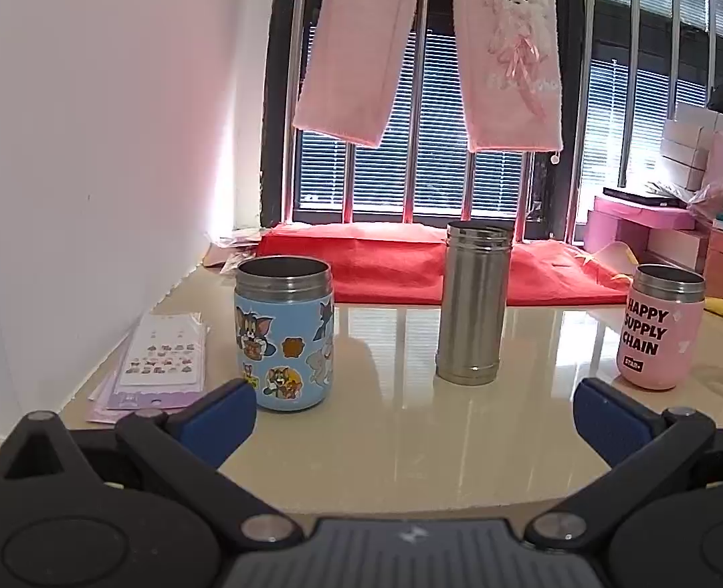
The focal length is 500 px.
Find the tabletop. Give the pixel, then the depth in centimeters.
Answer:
(405, 415), 41.3 centimeters

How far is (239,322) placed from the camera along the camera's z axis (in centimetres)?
39.2

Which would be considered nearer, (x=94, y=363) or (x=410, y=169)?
(x=94, y=363)

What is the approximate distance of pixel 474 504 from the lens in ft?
1.006

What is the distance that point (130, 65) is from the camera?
18.58 inches

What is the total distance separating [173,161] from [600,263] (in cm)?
83.9

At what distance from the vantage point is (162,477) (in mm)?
76

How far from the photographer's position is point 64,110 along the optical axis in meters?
0.354

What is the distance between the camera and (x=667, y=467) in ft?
0.230

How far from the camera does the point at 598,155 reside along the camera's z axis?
1089mm

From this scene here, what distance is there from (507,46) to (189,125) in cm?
62.9

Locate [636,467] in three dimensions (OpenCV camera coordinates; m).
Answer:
(0.045, 0.030, 0.072)

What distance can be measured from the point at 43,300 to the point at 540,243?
1.014 metres

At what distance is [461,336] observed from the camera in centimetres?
46.1

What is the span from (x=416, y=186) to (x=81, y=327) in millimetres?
830

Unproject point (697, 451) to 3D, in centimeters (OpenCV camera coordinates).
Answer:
(6.1, 3.1, 7.4)

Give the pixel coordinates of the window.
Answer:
(485,188)

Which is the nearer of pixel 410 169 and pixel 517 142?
pixel 517 142
